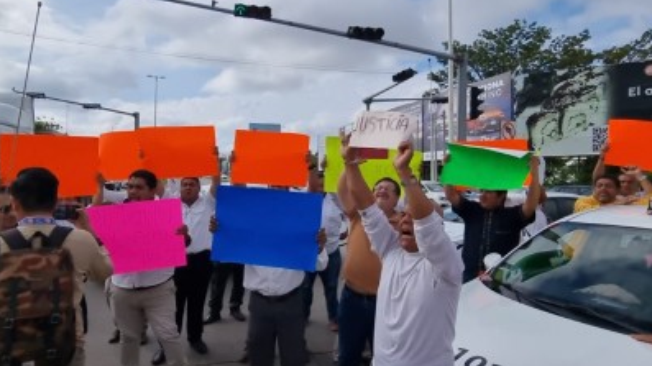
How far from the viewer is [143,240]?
416cm

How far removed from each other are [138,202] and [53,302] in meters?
1.78

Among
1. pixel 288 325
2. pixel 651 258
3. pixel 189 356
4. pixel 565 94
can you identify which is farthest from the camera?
pixel 565 94

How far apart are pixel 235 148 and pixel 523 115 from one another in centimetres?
2783

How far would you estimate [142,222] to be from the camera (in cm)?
418

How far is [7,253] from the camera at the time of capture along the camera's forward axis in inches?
94.9

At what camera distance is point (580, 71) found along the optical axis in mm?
28305

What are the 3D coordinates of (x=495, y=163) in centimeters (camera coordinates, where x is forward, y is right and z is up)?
(362, 107, 13)

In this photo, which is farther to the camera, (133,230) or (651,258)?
(133,230)

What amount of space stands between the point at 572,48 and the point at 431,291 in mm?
33679

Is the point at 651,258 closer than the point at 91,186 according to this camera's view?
Yes

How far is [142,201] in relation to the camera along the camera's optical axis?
438 centimetres

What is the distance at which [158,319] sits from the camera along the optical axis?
4.48 meters

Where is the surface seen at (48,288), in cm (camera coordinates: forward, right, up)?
(246, -126, -48)

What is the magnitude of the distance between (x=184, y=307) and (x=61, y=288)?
3988 millimetres

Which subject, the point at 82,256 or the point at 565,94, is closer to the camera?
the point at 82,256

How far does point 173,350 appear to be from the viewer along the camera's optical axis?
4.39 metres

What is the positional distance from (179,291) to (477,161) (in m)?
3.65

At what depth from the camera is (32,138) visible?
394cm

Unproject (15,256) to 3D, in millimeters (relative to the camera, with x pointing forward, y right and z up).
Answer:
(2409, -1386, -330)

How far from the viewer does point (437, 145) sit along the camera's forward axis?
109 ft

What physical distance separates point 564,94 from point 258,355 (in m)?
27.9

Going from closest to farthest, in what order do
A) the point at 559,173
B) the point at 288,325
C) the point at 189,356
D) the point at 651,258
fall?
the point at 651,258, the point at 288,325, the point at 189,356, the point at 559,173
